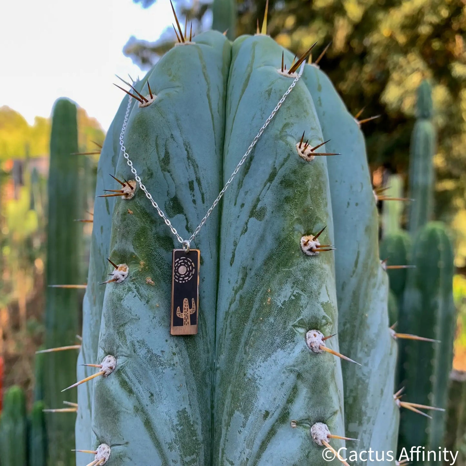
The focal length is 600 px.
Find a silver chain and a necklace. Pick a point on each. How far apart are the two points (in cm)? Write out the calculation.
Silver chain: pixel (229, 182), depth ≈ 23.7 cm
Necklace: pixel (188, 255), depth ≈ 23.0 cm
Difference in the image plane ≈ 3.3 cm
Depth difference = 23.7 - 23.0 = 0.7 cm
Distance = √(difference in the image plane² + depth difference²) = √(3.3² + 0.7²) = 3.4 cm
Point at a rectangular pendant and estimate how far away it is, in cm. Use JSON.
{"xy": [185, 292], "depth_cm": 22.8}
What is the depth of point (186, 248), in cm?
23.2
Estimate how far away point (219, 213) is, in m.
0.245
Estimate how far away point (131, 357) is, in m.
0.225
